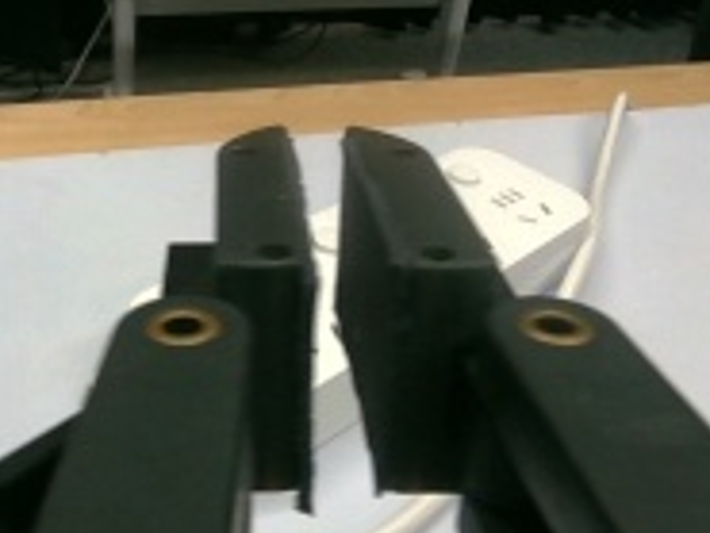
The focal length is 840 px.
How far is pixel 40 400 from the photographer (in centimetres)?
27.3

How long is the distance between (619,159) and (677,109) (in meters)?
0.097

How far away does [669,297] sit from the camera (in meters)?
0.373

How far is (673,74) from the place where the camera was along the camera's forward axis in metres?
0.635

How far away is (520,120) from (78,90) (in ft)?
5.557

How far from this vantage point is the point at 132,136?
1.517ft

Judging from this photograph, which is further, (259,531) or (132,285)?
(132,285)

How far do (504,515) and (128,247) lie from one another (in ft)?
0.951

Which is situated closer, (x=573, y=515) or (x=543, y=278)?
(x=573, y=515)

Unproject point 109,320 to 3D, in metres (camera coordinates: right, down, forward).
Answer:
(-0.094, 0.021, 0.309)

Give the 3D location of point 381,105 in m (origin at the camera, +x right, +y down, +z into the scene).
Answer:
(0.015, -0.102, 0.528)

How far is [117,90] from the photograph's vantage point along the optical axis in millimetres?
1781

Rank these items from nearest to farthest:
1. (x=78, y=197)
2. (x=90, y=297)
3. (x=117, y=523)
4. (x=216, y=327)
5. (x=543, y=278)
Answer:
(x=117, y=523) → (x=216, y=327) → (x=90, y=297) → (x=543, y=278) → (x=78, y=197)

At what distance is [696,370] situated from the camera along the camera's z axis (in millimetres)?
335

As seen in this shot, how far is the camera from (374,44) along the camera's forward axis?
238.3 cm

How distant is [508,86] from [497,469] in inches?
21.06

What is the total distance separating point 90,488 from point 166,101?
472 mm

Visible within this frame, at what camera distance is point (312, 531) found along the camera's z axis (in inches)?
9.86

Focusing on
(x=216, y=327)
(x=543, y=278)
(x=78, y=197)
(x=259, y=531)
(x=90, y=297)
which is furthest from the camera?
(x=78, y=197)

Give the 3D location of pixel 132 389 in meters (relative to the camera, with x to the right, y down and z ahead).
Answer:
(-0.018, 0.010, 0.066)

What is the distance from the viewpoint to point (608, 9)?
2.592 m

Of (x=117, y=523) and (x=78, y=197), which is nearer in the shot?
(x=117, y=523)
